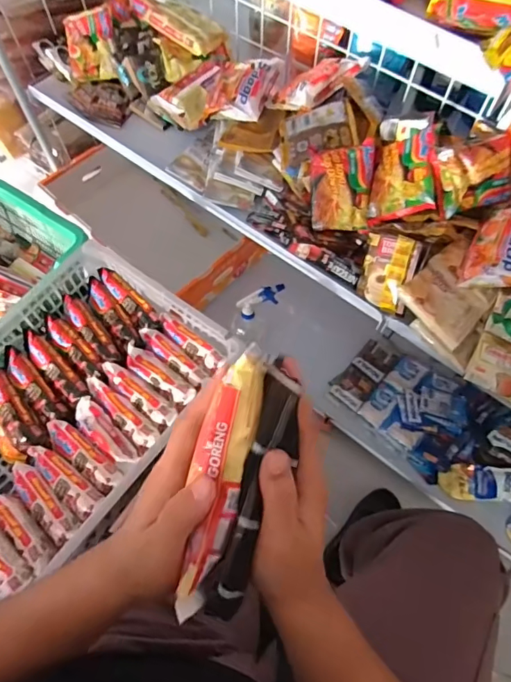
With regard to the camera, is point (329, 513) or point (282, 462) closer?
point (282, 462)

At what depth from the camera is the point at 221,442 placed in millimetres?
273

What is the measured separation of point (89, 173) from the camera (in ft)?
4.05

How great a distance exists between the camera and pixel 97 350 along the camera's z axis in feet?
2.25

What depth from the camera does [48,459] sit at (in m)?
0.62

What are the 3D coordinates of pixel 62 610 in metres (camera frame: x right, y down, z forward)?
(-0.121, 0.169, 0.289)

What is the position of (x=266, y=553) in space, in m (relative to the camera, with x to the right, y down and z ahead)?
(0.007, 0.127, 0.274)

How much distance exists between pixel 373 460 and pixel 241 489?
847mm

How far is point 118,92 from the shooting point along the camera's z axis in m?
0.93

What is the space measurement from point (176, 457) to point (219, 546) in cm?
5.9

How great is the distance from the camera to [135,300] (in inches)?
28.37

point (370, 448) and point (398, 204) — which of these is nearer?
point (398, 204)

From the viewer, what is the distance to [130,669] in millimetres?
407

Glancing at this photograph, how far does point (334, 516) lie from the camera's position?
1.07 meters

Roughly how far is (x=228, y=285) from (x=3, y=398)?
629 mm

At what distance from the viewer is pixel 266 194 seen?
0.81 metres

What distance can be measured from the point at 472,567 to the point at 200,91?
86.2 cm

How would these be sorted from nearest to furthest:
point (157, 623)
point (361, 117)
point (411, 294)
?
1. point (157, 623)
2. point (411, 294)
3. point (361, 117)

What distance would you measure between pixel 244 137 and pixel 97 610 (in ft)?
2.40

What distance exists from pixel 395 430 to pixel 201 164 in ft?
2.21

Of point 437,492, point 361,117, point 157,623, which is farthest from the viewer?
point 437,492

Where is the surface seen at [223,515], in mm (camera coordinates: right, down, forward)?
(-19, 102, 270)

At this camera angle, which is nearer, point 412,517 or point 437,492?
point 412,517
